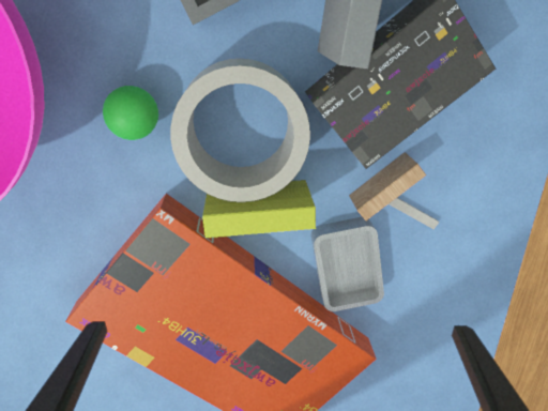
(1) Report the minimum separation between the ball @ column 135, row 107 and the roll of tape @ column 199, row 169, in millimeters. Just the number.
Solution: 13
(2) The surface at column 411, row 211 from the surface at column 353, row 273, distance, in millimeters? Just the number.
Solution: 78
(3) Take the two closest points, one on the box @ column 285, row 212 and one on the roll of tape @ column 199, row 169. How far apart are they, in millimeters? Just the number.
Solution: 4
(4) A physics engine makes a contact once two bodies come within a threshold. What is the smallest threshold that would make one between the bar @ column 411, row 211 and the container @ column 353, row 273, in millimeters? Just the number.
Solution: 21
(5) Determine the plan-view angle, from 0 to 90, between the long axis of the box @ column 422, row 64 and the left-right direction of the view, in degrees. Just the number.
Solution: 40
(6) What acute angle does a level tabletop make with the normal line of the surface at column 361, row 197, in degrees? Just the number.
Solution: 0
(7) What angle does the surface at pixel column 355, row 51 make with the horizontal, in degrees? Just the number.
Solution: 0
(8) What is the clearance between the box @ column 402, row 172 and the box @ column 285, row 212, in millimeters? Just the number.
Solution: 37
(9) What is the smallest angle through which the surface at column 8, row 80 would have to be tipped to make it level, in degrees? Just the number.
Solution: 36
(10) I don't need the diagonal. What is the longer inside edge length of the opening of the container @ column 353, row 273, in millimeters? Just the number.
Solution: 72
